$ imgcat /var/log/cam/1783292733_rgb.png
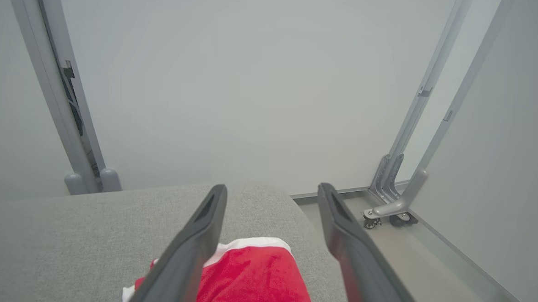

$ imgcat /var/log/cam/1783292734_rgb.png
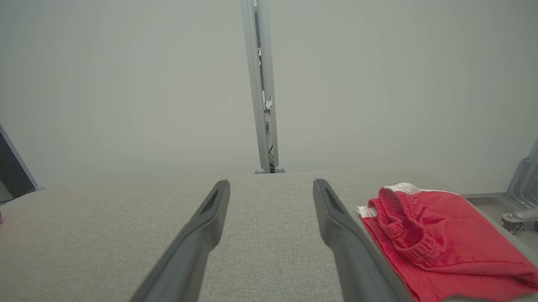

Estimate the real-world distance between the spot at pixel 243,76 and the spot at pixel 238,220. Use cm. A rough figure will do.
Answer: 51
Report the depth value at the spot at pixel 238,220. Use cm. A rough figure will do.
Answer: 33
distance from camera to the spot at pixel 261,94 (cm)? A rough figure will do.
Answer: 70
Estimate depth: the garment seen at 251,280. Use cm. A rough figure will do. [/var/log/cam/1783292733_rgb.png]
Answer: 18
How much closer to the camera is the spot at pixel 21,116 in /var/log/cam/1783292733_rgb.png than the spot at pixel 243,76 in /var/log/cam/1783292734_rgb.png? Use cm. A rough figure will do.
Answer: 21
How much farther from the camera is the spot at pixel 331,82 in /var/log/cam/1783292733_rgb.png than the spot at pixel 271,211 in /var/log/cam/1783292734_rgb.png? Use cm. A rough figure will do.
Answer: 32
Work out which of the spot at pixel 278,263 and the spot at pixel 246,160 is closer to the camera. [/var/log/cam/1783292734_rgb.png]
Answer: spot at pixel 278,263
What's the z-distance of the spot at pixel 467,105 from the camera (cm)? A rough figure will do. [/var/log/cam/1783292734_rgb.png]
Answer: 67
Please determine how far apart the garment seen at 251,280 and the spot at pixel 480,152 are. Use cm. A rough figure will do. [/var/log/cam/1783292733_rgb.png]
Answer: 75
